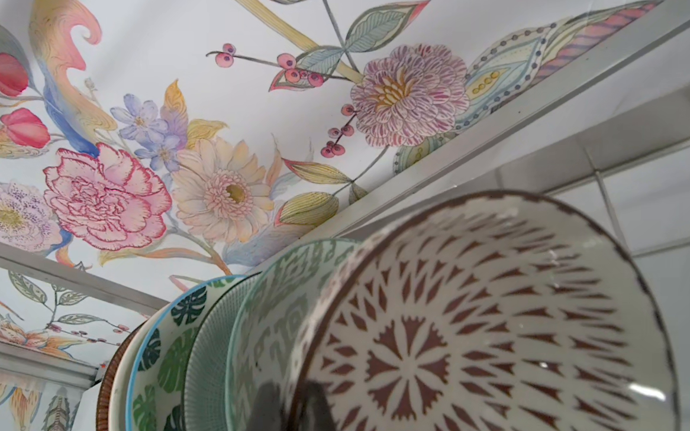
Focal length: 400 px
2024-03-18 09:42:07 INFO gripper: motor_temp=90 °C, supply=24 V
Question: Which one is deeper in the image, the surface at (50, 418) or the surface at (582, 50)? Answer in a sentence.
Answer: Of the surface at (582, 50) and the surface at (50, 418), the one with the larger depth is the surface at (50, 418).

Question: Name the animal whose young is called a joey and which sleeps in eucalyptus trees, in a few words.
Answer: the koala

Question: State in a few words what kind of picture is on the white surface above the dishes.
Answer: colourful flowers and leaves

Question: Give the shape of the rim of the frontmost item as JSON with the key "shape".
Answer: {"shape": "round"}

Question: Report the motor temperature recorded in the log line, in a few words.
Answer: 90 °C

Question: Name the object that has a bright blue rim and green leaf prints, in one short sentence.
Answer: It is a bowl.

